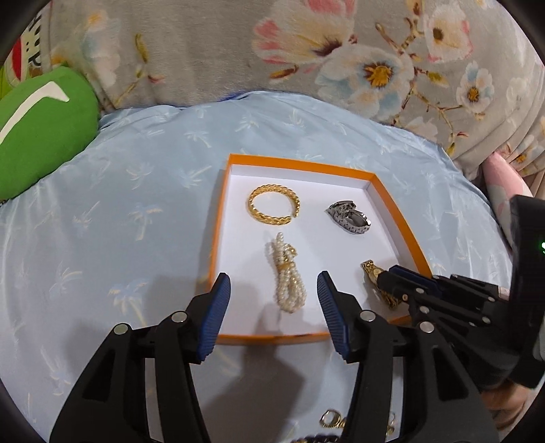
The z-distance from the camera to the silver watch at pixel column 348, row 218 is 234 millimetres.
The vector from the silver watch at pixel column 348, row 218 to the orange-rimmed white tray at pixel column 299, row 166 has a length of 91 millimetres.
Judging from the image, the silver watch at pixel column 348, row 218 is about 50 millimetres long.
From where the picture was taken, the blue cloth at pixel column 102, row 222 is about 176 millimetres away.
